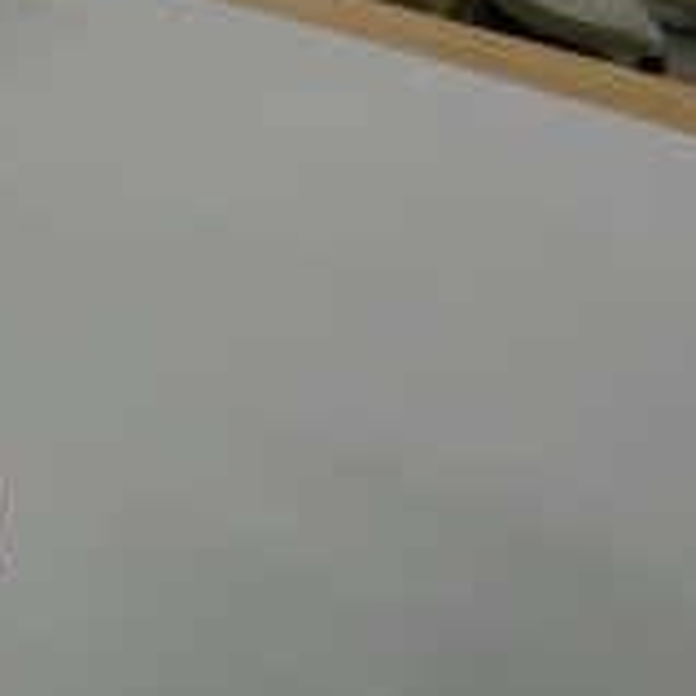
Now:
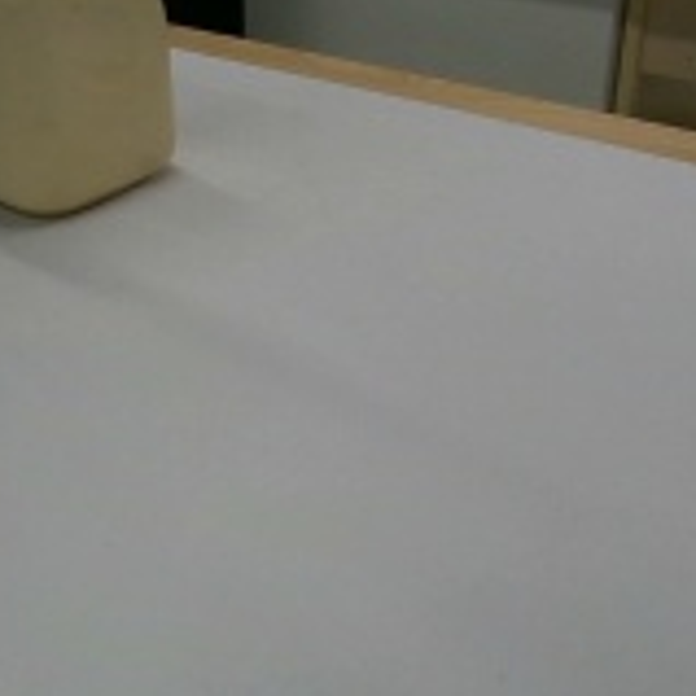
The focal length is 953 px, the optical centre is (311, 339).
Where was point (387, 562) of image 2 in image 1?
[116, 540]
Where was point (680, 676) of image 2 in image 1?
[411, 632]
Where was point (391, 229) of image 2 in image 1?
[112, 137]
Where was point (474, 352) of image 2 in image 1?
[205, 283]
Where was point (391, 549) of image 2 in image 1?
[120, 524]
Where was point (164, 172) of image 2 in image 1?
out of view
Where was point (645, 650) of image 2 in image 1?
[379, 608]
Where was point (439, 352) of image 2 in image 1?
[167, 285]
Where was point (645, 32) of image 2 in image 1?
out of view
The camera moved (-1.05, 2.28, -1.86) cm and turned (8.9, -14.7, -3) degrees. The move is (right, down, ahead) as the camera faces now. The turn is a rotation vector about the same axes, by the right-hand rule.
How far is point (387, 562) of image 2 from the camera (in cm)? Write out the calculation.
In image 1: (116, 540)
Lens distortion: small
Without the rotation = (116, 540) rotated by (-8.9, 14.7, 3) degrees = (346, 691)
Parallax in y = 691 − 562 = 129 px
Pixels from centre = 691 − 339 = 352 px
Depth = (focal length × move down − pixels from centre × move ahead) / parallax = (953 × 2.28 − 352 × (-1.86)) / 129 = (2172.84 − (-654.72)) / 129 = 2827.56 / 129 = 21.9 cm
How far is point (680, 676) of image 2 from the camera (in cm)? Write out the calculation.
In image 1: (411, 632)
Lens distortion: small
Without the rotation = (411, 632) rotated by (-8.9, 14.7, 3) degrees = (665, 842)
Parallax in y = 842 − 676 = 166 px
Pixels from centre = 842 − 339 = 503 px
Depth = (focal length × move down − pixels from centre × move ahead) / parallax = (953 × 2.28 − 503 × (-1.86)) / 166 = (2172.84 − (-935.58)) / 166 = 3108.42 / 166 = 18.7 cm
